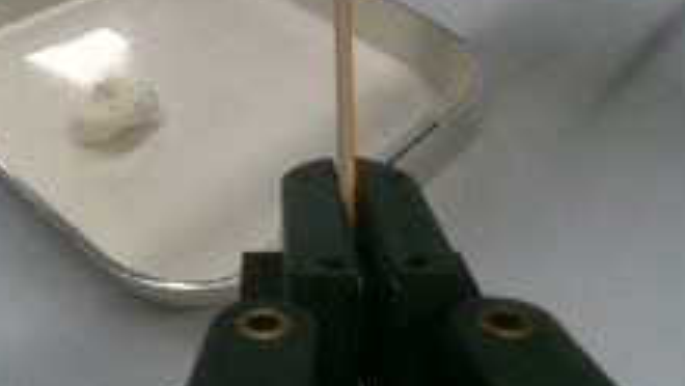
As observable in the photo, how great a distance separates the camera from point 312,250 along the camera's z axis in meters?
0.084

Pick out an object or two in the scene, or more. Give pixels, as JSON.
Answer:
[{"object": "thin wooden skewer", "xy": [344, 7]}]

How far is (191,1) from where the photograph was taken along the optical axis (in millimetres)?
258

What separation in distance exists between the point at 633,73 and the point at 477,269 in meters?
0.136

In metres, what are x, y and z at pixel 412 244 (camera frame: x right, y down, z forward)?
(0.008, 0.006, 0.084)

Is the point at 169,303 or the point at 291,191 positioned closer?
the point at 291,191

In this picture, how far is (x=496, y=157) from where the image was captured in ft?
0.754

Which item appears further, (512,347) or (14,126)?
(14,126)

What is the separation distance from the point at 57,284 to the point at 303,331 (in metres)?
0.115

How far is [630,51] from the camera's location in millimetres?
293

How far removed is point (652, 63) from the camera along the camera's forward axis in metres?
0.289

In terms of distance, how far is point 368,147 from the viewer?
21.8cm

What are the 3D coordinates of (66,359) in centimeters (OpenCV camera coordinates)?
(-6.4, 3.8, 15.1)

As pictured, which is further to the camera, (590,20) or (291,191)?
(590,20)

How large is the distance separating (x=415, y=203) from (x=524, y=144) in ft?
0.501

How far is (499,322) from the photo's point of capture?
0.238 feet

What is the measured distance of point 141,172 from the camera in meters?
0.192

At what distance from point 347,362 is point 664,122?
0.723 feet
